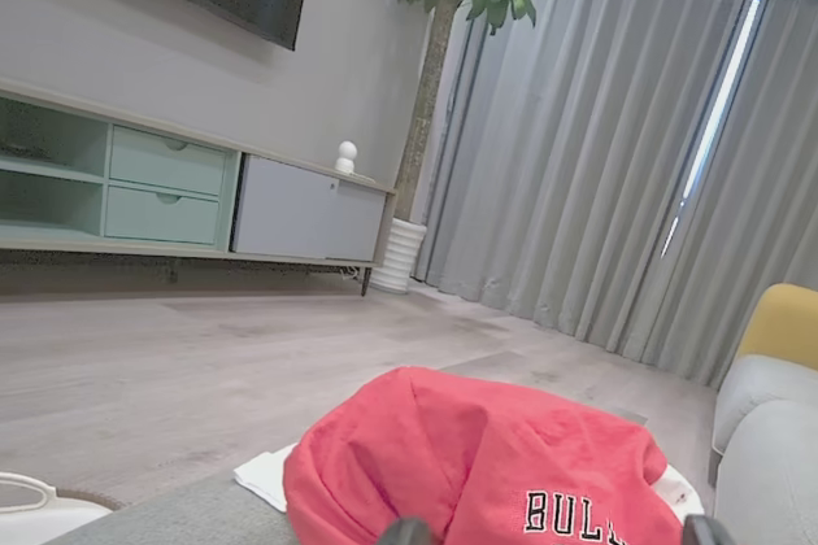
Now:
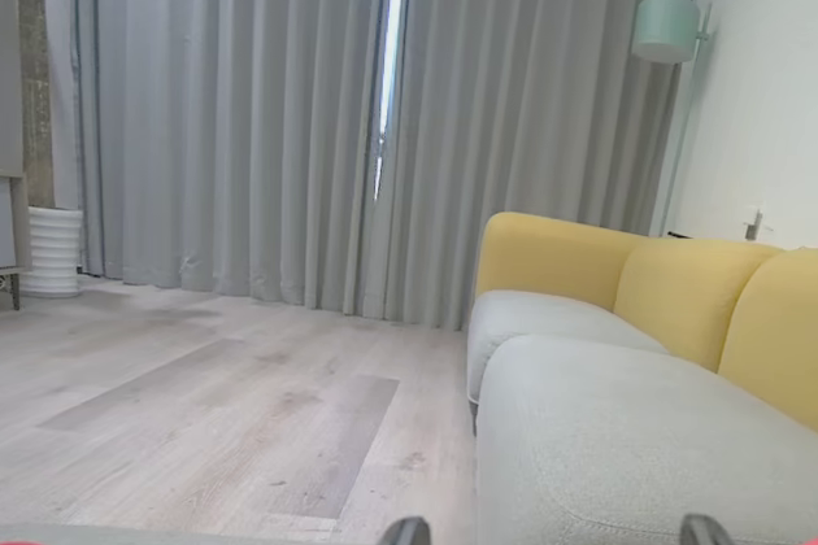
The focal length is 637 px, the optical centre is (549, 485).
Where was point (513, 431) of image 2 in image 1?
[771, 479]
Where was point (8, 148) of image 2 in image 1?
[387, 168]
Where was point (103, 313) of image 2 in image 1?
[421, 311]
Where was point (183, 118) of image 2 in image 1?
[521, 163]
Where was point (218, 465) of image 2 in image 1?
hidden
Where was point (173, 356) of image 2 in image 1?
[469, 356]
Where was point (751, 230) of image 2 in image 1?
out of view
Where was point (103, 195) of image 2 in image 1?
[442, 216]
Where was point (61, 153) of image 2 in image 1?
[422, 178]
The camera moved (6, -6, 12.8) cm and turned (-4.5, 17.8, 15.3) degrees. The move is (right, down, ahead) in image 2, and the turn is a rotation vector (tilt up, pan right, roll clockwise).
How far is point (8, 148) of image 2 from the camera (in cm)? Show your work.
In image 1: (387, 168)
Lens distortion: too large to triangulate
Depth by eye ≈ 246.1 cm
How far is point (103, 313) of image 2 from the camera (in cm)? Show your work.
In image 1: (421, 311)
Lens distortion: too large to triangulate
Depth by eye ≈ 252.6 cm
